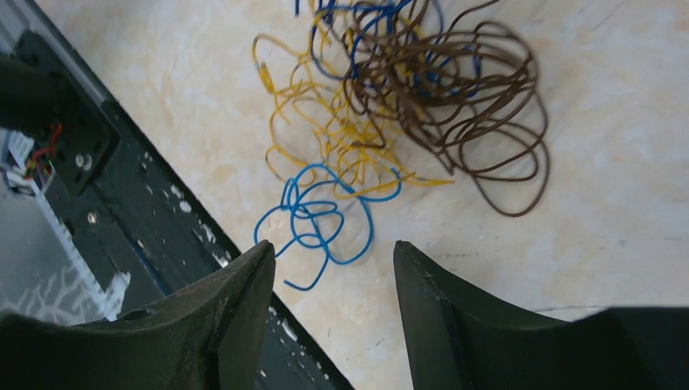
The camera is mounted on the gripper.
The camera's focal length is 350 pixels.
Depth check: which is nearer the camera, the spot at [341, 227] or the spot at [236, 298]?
the spot at [236, 298]

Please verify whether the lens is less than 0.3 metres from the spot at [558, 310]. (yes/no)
yes

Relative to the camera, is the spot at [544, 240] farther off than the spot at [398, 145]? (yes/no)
no

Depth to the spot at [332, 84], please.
0.228 metres

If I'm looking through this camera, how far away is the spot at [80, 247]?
0.310 metres

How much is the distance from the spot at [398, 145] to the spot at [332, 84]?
0.062 metres

